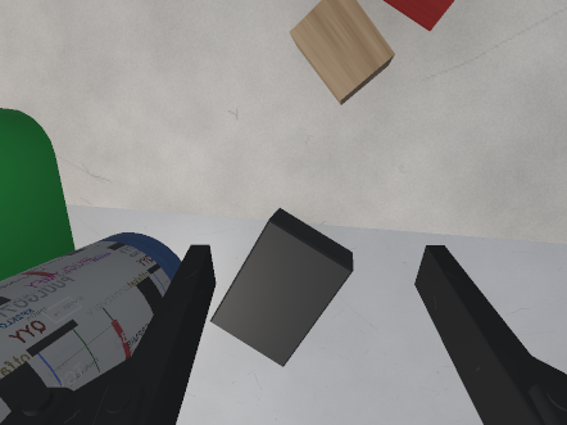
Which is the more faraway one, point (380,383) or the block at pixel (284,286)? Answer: point (380,383)
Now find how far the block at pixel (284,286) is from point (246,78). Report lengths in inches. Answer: approx. 3.5 in
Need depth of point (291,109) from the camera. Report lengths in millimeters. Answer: approx. 130 mm
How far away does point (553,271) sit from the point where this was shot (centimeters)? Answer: approx. 12.6 cm
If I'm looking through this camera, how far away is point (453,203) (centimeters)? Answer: approx. 12.6 cm
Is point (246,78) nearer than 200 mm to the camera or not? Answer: yes
